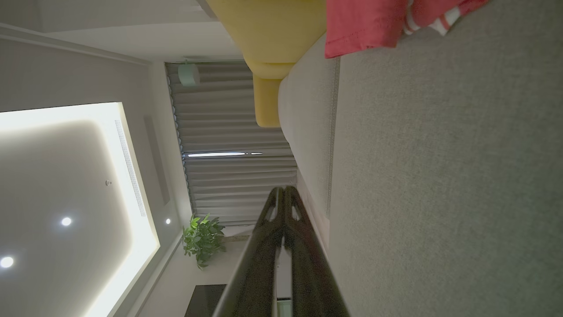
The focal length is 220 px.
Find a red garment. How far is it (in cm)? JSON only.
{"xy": [354, 34], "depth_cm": 19.9}
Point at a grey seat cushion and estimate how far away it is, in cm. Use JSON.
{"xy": [309, 85], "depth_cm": 65.9}
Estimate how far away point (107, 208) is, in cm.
260.1
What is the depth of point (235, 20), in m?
0.59
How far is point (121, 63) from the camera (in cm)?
262.9
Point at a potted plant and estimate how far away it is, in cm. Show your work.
Pixel: (202, 237)
Edges: (202, 220), (205, 266)
Apparent span = √((205 - 202)² + (266 - 220)²) = 46 px
Real span ≈ 71.9 cm
Distance = focal length · real span / apparent span = 220 · 71.9 / 46 = 343.9 cm
